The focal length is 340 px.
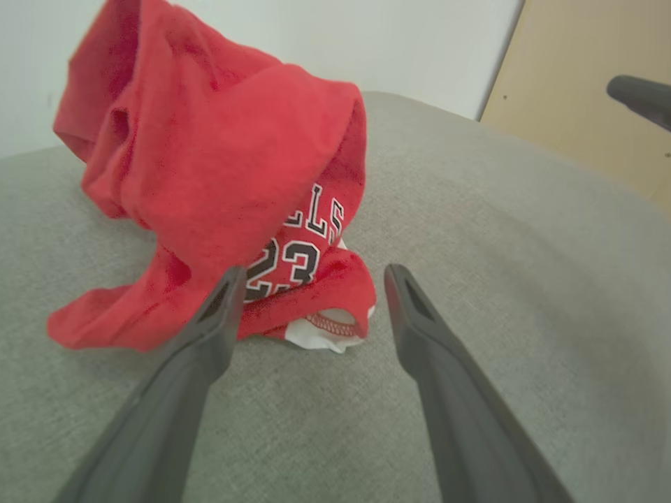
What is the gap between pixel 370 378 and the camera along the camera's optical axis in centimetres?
15.5

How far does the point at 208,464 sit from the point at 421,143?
365 mm

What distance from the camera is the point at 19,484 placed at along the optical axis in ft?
0.31

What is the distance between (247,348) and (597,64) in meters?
1.20

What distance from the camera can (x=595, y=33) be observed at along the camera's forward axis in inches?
35.94

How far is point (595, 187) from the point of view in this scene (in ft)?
1.29

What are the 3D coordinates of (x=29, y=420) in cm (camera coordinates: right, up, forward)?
(-10.8, -6.0, 10.7)

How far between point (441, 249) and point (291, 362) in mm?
138

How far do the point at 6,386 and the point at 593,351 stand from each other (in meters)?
0.30

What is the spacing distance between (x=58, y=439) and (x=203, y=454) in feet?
0.17

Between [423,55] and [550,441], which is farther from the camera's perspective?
[423,55]

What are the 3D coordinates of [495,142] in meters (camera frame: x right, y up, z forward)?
(0.200, 0.136, 0.444)

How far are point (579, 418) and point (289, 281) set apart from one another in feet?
0.54

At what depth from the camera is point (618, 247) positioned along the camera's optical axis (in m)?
0.31

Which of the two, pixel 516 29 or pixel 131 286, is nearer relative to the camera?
pixel 131 286

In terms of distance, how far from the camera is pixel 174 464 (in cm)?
6.0

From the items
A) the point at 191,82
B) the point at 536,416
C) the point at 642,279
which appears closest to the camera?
the point at 191,82

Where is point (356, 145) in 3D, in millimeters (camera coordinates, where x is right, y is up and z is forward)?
(10, 52, 170)

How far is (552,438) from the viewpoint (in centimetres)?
16.1

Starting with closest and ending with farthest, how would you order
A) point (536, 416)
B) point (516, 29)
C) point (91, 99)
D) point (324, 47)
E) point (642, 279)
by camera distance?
point (91, 99) < point (536, 416) < point (642, 279) < point (324, 47) < point (516, 29)

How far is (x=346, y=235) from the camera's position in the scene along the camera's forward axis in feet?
0.74

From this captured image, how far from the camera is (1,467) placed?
0.10 metres

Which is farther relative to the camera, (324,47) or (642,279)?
(324,47)
